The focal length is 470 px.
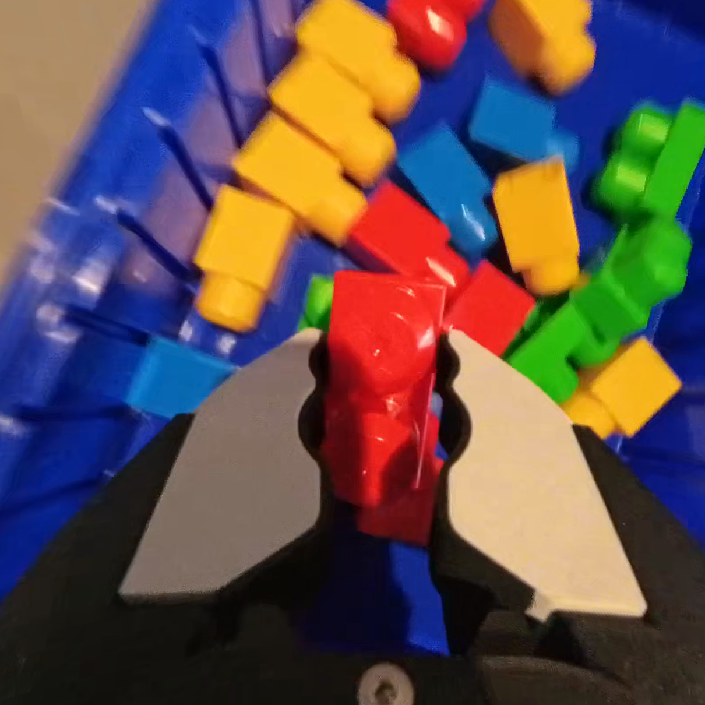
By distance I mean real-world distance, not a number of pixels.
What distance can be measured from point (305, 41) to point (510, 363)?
0.18 metres

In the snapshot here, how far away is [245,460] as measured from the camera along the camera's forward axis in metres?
0.08

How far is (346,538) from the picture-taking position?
231mm

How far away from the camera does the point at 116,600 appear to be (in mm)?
63

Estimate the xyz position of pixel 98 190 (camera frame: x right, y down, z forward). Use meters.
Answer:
(-0.074, -0.048, 0.146)

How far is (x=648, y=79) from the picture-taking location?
27.2 centimetres

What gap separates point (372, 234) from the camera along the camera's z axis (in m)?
0.21

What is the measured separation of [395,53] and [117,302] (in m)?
0.18

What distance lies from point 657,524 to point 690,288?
225 mm

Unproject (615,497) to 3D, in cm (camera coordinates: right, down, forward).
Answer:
(4.5, 2.5, 7.6)

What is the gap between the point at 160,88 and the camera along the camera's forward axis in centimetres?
15.3

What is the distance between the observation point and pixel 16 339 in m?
0.14

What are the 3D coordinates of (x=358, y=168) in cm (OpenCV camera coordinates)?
(0.4, -8.8, 22.9)

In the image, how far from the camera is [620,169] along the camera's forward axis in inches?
9.19

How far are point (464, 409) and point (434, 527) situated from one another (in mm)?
26

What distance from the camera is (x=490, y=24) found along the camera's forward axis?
26.2 centimetres
